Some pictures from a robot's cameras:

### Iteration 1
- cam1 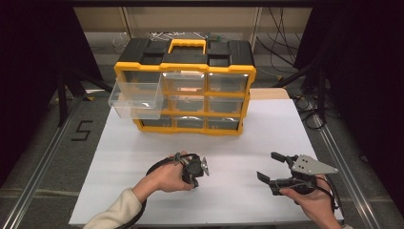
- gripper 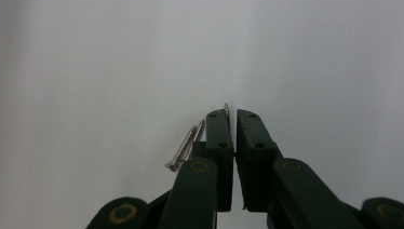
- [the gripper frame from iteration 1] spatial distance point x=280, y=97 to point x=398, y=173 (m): 0.07

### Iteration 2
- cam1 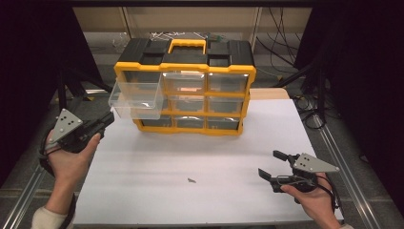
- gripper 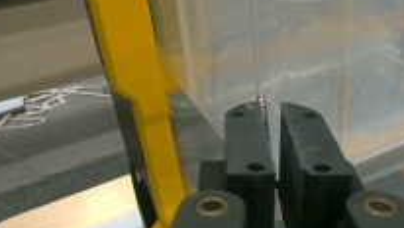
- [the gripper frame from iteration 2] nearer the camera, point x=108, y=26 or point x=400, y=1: point x=400, y=1
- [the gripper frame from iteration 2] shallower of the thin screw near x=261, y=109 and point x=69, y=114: thin screw near x=261, y=109
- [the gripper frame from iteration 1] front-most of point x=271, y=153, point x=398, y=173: point x=271, y=153
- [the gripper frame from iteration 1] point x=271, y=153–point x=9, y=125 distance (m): 0.13
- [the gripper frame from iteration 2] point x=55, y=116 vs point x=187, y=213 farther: point x=55, y=116
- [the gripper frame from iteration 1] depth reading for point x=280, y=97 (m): 0.12
